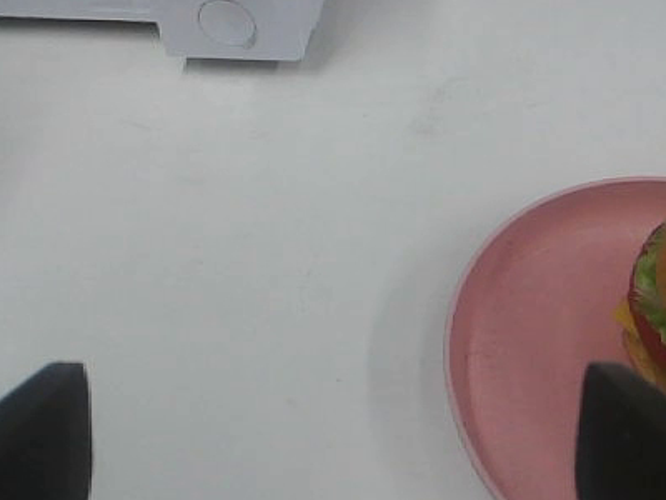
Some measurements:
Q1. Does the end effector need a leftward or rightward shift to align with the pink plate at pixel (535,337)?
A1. Right, as far as I can tell.

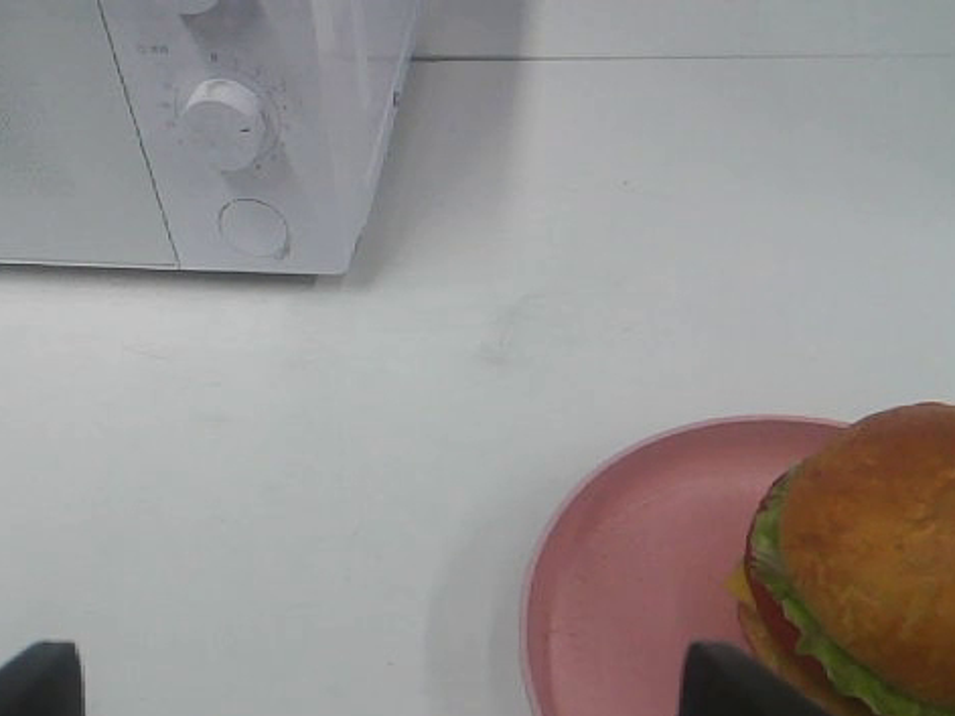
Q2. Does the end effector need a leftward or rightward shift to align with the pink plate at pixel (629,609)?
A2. Right, as far as I can tell.

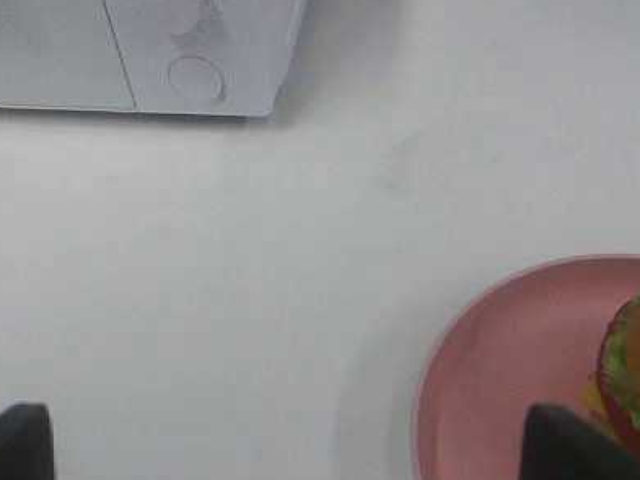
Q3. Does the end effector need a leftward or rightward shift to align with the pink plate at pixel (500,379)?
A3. Right, as far as I can tell.

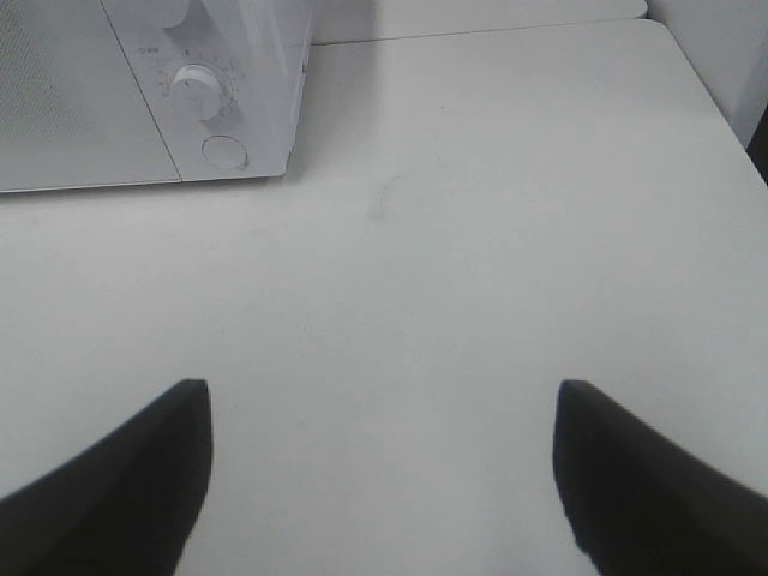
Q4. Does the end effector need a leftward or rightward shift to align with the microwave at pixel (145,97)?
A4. Left, as far as I can tell.

